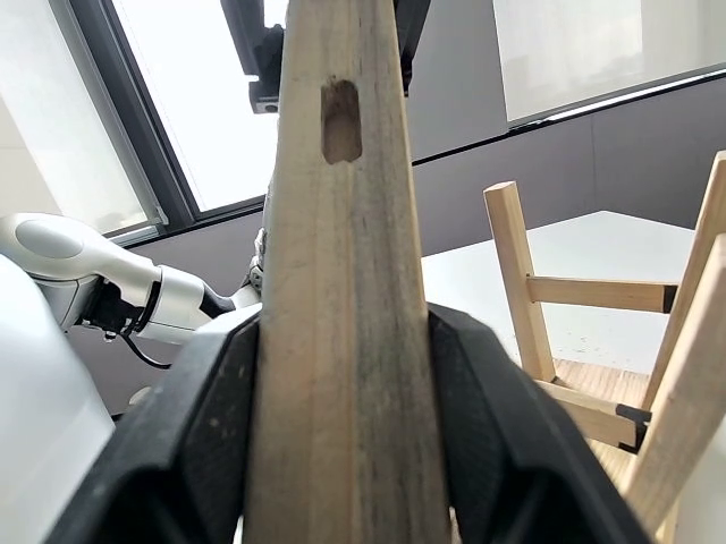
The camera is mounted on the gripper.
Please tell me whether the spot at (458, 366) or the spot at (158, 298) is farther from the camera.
spot at (158, 298)

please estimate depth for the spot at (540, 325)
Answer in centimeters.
36.3

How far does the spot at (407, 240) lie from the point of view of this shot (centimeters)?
8.8

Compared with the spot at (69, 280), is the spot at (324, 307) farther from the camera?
nope

